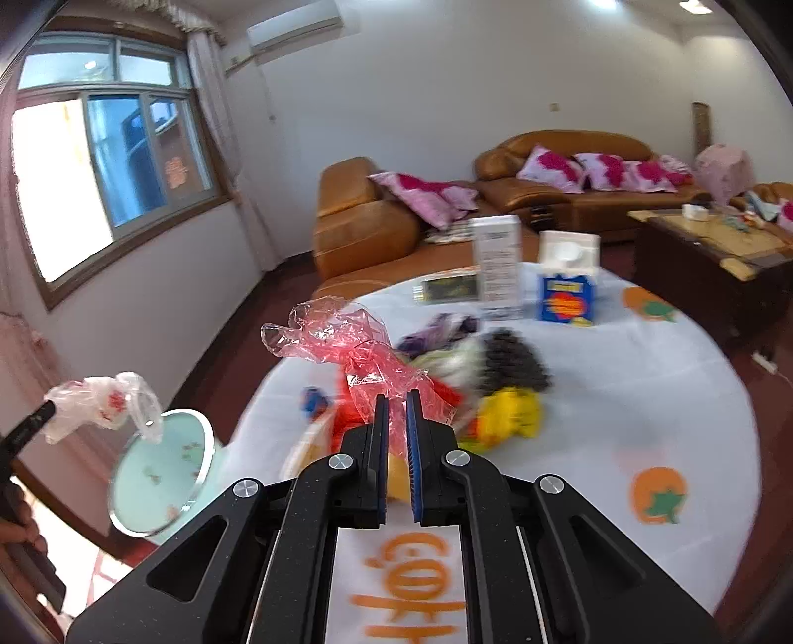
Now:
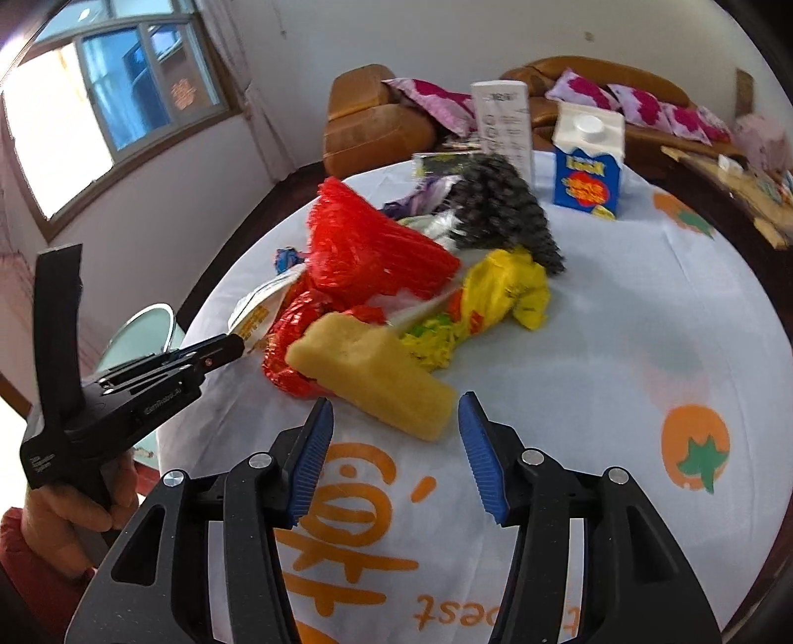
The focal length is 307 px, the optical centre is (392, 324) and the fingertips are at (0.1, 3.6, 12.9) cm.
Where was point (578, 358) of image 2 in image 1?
[566, 453]
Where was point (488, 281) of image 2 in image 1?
[497, 411]
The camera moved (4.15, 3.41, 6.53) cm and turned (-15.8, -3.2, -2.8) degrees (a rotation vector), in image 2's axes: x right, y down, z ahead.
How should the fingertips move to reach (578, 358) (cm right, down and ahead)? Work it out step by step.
In image 1: (566, 453)
Lens distortion: too large to triangulate
Estimated depth ≈ 15.7 cm
Right of the camera ≈ 11.0 cm
Down from the camera ≈ 2.0 cm
Offset = (right, down, depth) − fingertips = (11.0, 2.0, 15.7) − (0.1, 3.6, 12.9) = (10.9, -1.6, 2.8) cm
If I closed now, would that point be between the fingertips? no
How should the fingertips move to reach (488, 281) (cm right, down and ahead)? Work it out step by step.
In image 1: (497, 411)
Lens distortion: too large to triangulate
Estimated depth ≈ 17.0 cm
Right of the camera ≈ 5.6 cm
Down from the camera ≈ -2.5 cm
Offset = (right, down, depth) − fingertips = (5.6, -2.5, 17.0) − (0.1, 3.6, 12.9) = (5.5, -6.1, 4.1) cm
If I closed now, would that point be between the fingertips? no
